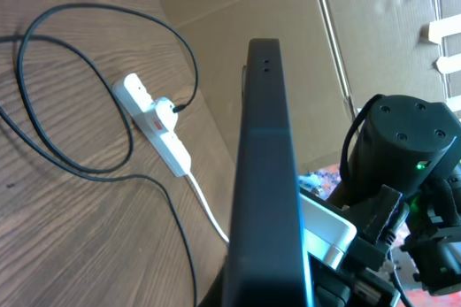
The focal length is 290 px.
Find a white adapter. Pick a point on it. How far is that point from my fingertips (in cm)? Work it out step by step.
Where the fingertips would meet: pixel (262, 261), depth ≈ 9.5 cm
White adapter: pixel (151, 113), depth ≈ 47.5 cm
Ahead = object depth − fingertip depth = 47.5 − 9.5 = 38.0 cm
Right of the fingertips ≈ -18.7 cm
Down from the fingertips ≈ -11.0 cm
Straight-line distance = √(ahead² + right² + down²) = √(38.0² + (-18.7)² + (-11.0)²) = 43.8 cm
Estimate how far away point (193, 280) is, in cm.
6.8
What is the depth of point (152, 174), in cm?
48.9
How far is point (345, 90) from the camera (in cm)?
93.0
